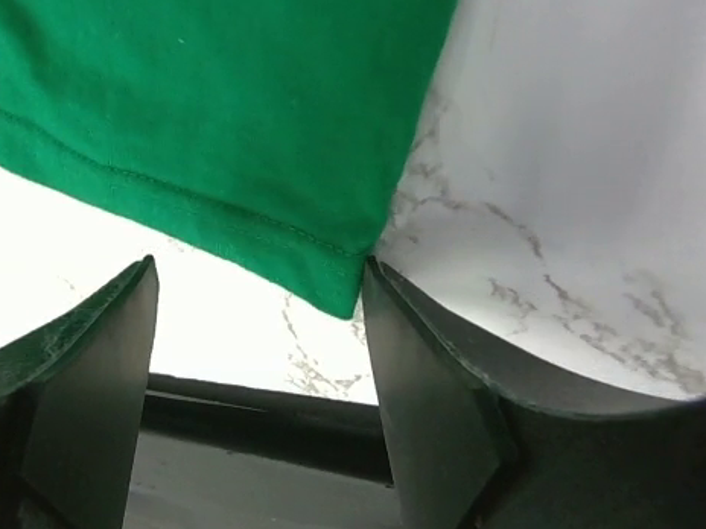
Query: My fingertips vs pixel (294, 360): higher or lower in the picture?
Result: higher
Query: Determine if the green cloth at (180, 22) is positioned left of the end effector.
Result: yes
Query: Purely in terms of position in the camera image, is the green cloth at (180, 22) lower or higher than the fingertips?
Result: higher
